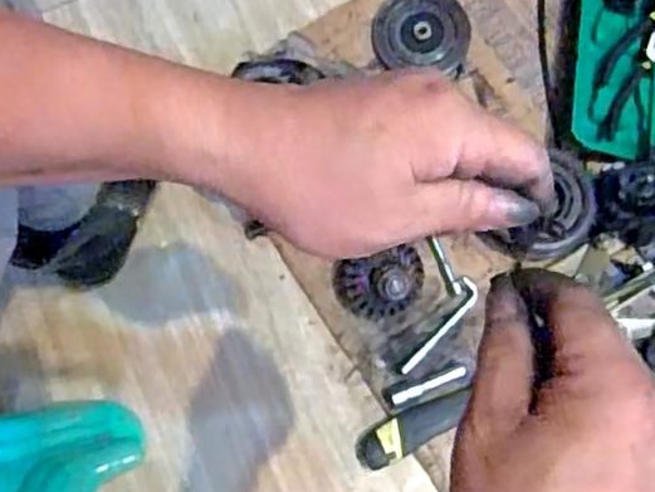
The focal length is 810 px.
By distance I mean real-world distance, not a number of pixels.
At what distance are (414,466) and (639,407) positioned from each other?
1.816ft

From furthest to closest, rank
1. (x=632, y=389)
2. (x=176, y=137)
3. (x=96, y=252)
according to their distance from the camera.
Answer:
(x=96, y=252) > (x=176, y=137) > (x=632, y=389)

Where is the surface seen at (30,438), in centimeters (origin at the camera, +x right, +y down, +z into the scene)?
(-23.2, 15.1, 64.7)

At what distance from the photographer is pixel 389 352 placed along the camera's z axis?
800 mm

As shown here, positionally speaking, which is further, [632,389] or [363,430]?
[363,430]

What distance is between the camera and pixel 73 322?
2.711ft

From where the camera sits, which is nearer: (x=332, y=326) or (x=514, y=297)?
(x=514, y=297)

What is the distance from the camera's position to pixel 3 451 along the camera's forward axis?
0.62 metres

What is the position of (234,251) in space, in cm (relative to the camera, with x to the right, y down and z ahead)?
(-9.5, 0.5, 83.6)

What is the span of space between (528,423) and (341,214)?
0.314 feet

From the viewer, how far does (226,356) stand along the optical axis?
0.82 metres

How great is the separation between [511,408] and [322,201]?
0.316 ft

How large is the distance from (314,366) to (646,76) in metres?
0.46

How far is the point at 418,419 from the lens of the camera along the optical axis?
77.1cm

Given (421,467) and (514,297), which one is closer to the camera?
(514,297)

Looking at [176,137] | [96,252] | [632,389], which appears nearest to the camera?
[632,389]

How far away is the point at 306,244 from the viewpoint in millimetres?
297

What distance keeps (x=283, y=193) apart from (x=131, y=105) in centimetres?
6.2

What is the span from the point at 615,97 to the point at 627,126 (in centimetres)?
3.5

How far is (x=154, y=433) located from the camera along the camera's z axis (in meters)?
0.81

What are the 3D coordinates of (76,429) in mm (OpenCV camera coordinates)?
(-218, 160, 714)

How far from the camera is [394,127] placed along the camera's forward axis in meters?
0.28

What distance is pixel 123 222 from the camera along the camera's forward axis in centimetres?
76.3
